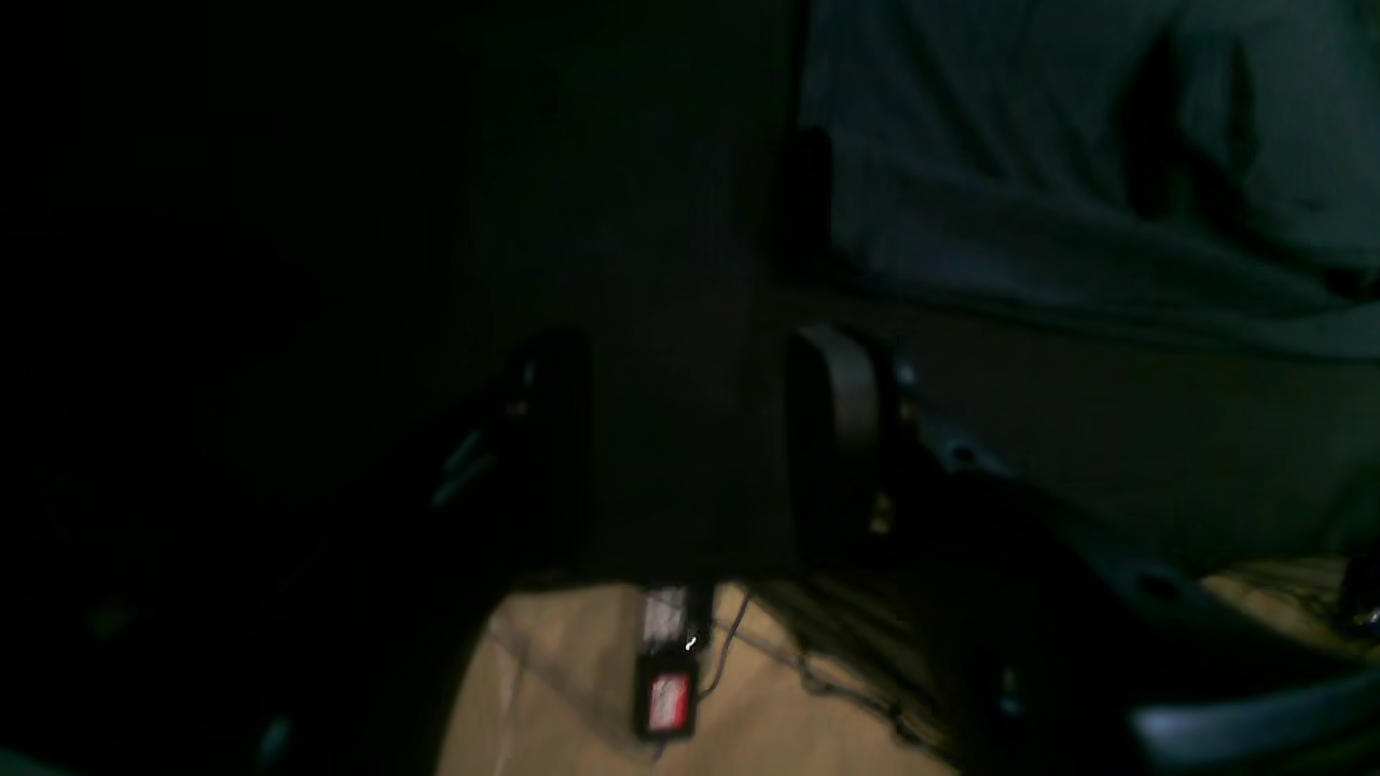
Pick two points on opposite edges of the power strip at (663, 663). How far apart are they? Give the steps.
Actual size ≈ 9.9 cm
Endpoints: (635, 661), (700, 666)
Size in pixels = sqrt((700 - 635)^2 + (666 - 661)^2) = 65 px
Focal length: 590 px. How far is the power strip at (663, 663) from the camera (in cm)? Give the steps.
Depth = focal length * actual size / size in pixels = 590 * 9.9 / 65 = 89.9 cm
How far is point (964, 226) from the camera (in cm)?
23.7
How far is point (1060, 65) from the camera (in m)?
0.258
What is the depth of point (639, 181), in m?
0.186
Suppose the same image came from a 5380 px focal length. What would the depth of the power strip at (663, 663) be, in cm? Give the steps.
Depth = focal length * actual size / size in pixels = 5380 * 9.9 / 65 = 819.4 cm
